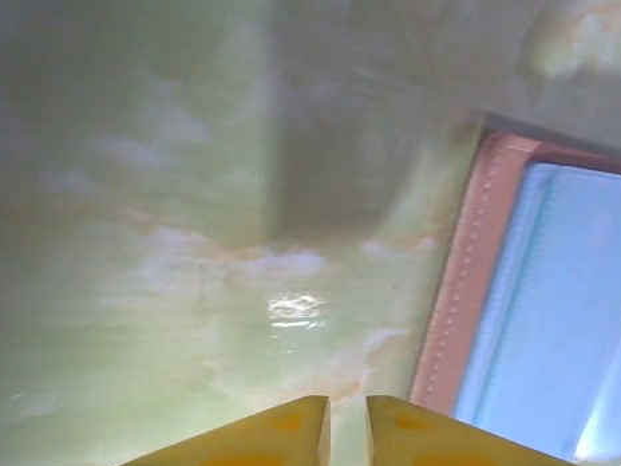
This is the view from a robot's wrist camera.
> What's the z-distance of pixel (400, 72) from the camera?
9.9 centimetres
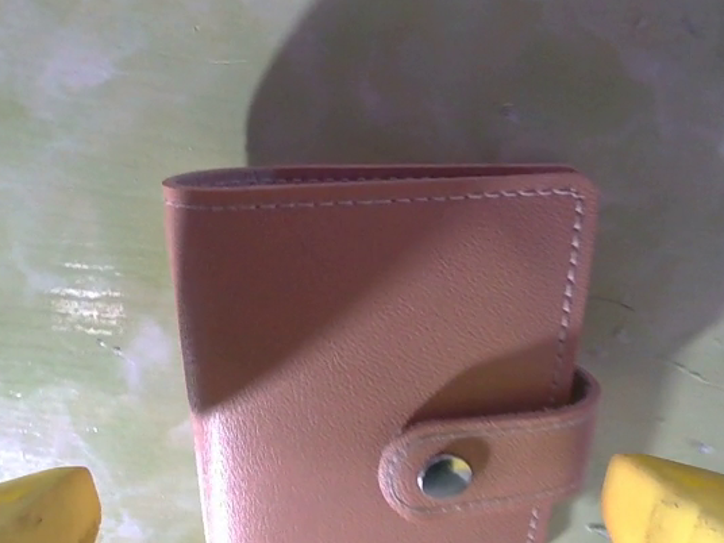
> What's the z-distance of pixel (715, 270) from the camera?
11.2 centimetres
